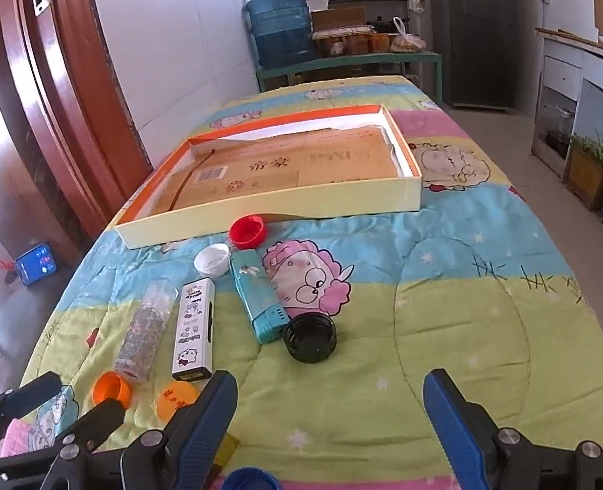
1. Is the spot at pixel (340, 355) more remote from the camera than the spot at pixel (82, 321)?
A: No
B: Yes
A
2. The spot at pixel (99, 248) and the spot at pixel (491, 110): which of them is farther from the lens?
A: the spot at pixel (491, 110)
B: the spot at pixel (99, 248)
A
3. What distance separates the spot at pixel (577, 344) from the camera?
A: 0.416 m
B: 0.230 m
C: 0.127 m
C
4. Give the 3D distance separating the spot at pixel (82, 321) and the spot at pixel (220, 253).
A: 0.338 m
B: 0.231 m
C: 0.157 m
C
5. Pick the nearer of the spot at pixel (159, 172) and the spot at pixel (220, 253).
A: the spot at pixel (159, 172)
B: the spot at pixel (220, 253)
B
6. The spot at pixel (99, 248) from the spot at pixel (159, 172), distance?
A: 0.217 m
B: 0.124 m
B
